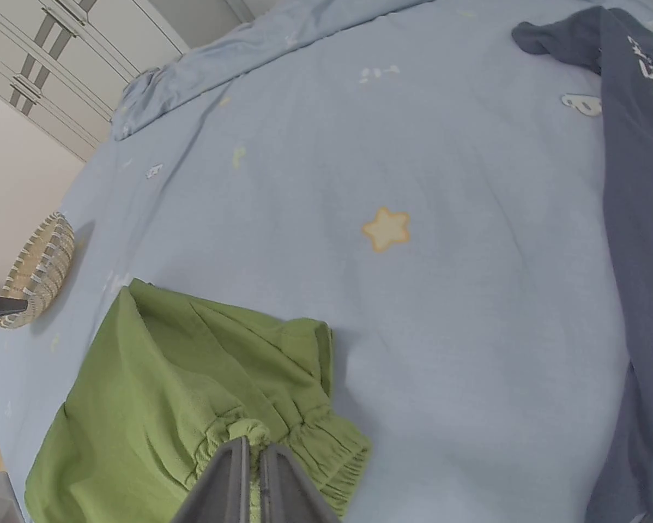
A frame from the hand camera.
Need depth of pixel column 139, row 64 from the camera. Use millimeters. 1027 millimeters
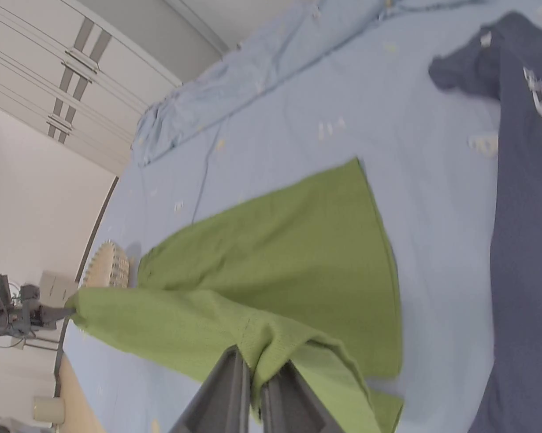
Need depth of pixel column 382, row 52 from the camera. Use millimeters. 369 millimeters
